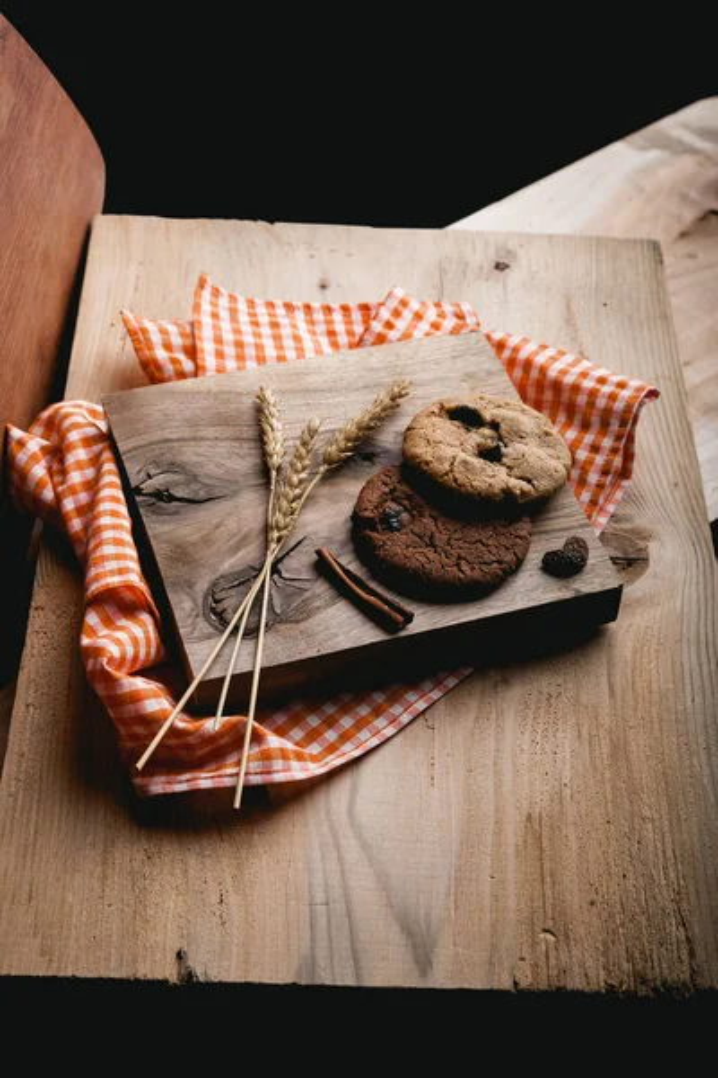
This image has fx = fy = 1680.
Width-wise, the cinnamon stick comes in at 0.5 inches.
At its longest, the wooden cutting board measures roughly 9.4 inches.
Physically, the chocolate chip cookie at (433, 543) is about 3.1 inches in length.
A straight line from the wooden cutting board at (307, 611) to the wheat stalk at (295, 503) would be 2.2 inches long.
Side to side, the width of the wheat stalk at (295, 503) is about 0.4 inches.
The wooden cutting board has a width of 6.7 inches.
